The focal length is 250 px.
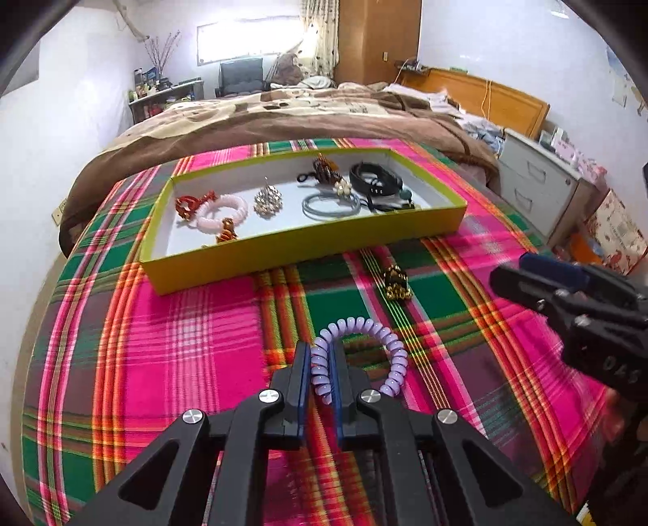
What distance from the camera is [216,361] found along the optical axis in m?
0.13

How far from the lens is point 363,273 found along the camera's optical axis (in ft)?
0.59

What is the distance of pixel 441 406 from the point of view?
0.12m

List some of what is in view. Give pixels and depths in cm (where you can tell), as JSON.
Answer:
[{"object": "lilac spiral hair tie", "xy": [381, 340]}, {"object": "yellow tray", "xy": [284, 247], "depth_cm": 16.6}, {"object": "pink bead bracelet", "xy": [223, 213]}, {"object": "black strap", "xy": [375, 180]}, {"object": "grey hair band", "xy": [330, 206]}]

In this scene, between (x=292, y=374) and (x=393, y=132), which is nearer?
(x=292, y=374)

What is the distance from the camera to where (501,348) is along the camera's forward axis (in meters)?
0.14

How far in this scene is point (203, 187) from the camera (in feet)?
0.80

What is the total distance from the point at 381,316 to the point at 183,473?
0.457ft

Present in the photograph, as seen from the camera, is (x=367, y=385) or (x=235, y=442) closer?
(x=235, y=442)

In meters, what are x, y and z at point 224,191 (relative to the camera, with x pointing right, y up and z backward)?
(-0.110, 0.104, -0.253)

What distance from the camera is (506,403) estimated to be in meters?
0.11

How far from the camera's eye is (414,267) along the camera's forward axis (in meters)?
0.19

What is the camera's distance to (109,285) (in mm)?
160

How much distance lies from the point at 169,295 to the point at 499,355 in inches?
9.44

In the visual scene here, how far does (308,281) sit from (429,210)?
0.380 ft

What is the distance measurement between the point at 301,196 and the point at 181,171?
0.22 meters

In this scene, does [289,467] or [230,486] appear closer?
[230,486]

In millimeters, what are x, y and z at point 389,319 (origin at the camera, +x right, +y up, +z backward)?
(44, -24, -155)
